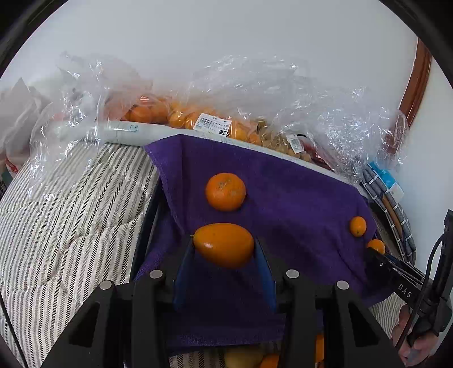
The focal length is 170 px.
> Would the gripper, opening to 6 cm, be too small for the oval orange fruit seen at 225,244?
no
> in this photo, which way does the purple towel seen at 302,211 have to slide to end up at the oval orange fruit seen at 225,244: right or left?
left
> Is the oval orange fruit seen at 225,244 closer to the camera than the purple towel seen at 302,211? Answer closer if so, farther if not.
closer
